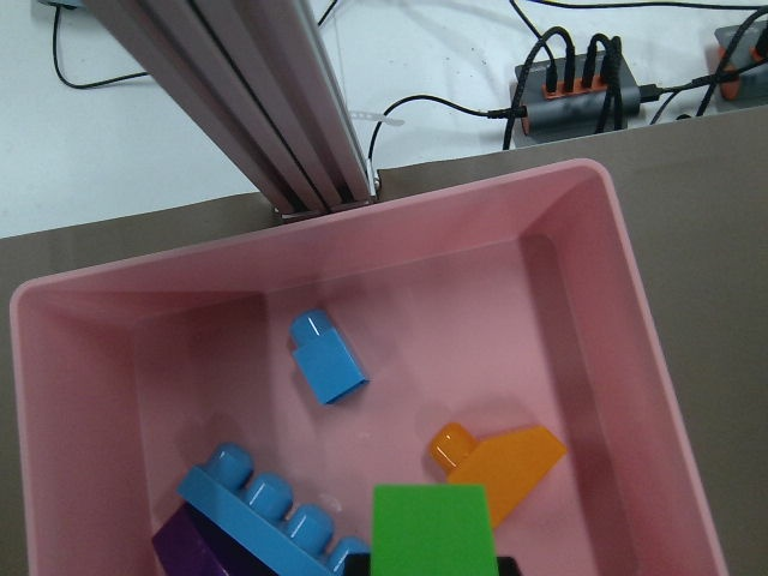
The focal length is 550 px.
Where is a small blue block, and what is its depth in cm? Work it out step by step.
Pixel: (329, 366)
Edge pixels: (298, 317), (345, 394)
Span in the image = √((345 - 298)² + (394 - 317)²) = 90 px
Actual span ≈ 5.8 cm
Distance from the camera = focal length · actual span / span in the image = 550 · 5.8 / 90 = 35.4 cm
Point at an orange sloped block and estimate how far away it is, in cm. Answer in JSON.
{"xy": [508, 462], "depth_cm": 32.0}
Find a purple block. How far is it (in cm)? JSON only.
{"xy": [190, 545], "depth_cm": 33.6}
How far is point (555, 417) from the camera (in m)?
0.354
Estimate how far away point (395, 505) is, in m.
0.148
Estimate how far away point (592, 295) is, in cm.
32.7
